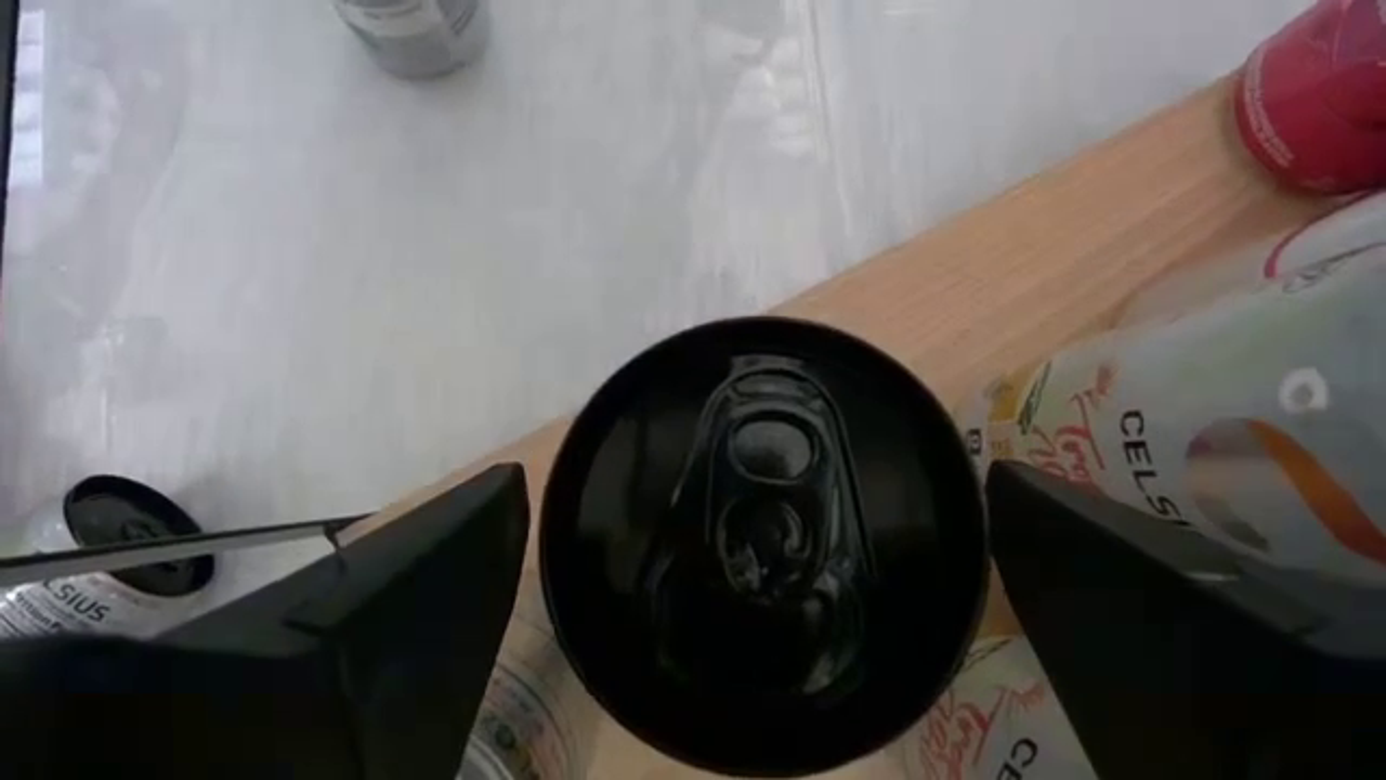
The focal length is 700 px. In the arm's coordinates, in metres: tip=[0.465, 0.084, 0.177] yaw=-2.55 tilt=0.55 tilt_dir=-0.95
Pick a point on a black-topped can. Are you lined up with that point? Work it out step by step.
Black-topped can: at (756, 540)
Spot straight below the gripper: (756, 508)
Gap right in the picture ~ -0.001 m
Gap up in the picture ~ -0.005 m
Picture right, in the arm's axes = (cos(yaw), sin(yaw)) = (cos(-2.55), sin(-2.55)) = (-0.830, -0.558)
Picture up, in the arm's axes = (-sin(yaw), cos(yaw)) = (0.558, -0.830)
Move = gap right * picture right + gap up * picture up = -0.001 * (-0.830, -0.558) + (-0.005) * (0.558, -0.830) = (-0.002, 0.005) m
Goal = tip + move = (0.465, 0.084) + (-0.002, 0.005) = (0.463, 0.089) m
Length of the move = sqrt((-0.002)**2 + 0.005**2) = 0.005 m
Lined up (within 0.02 m)? 0.005 < 0.02, so yes
